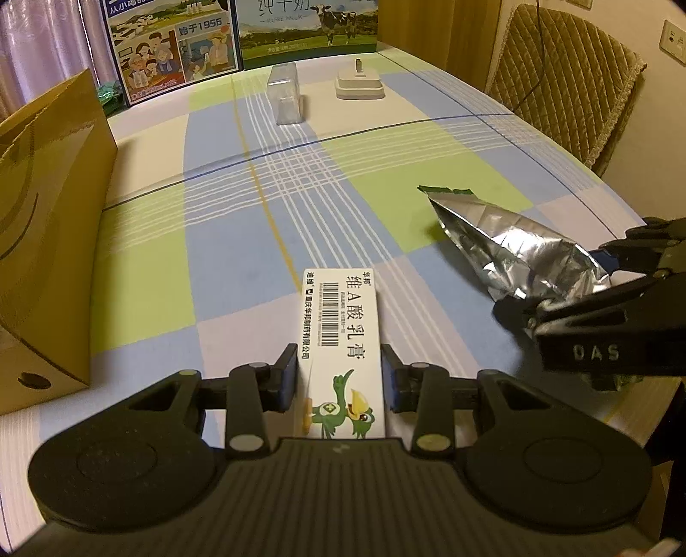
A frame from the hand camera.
1. Report the depth value at the spot at pixel (440, 131).
Maybe 331 mm.
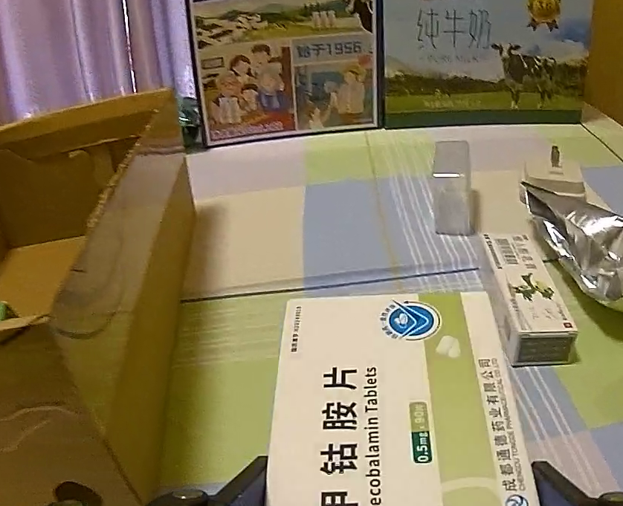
2. Report the depth value at the spot at pixel (152, 77).
Maybe 1513 mm.
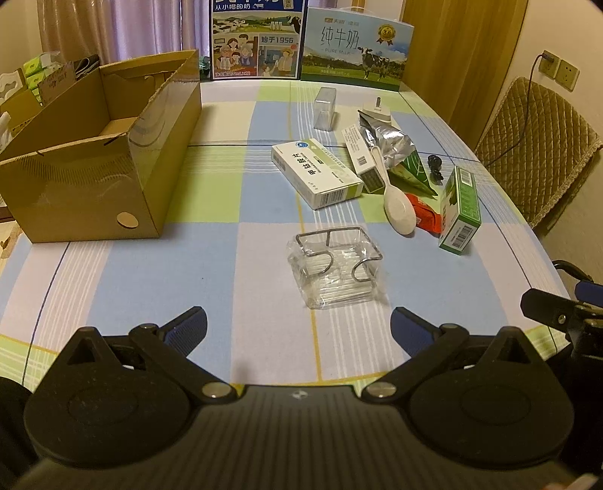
3. Report the depth value at the spot at pixel (92, 264).
Maybe 248 mm.
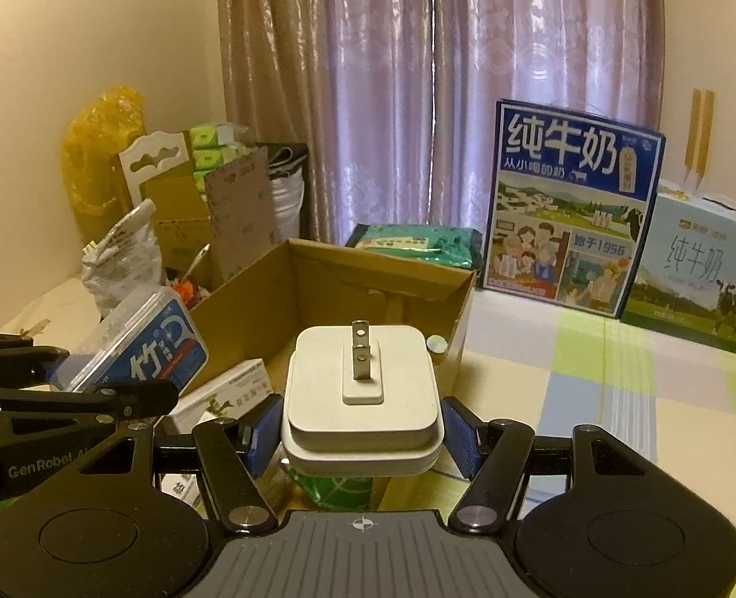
4. Report the depth value at the spot at pixel (49, 203).
Maybe 1069 mm.
